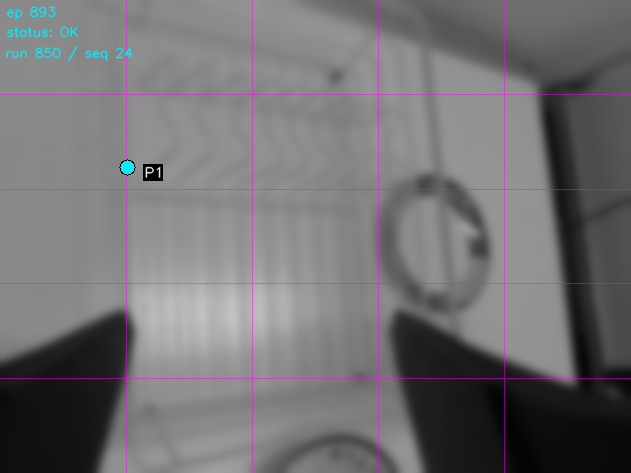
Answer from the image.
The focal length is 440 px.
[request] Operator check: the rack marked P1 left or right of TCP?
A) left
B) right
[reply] A
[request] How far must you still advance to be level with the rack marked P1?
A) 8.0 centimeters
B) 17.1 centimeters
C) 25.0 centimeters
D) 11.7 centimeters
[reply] C
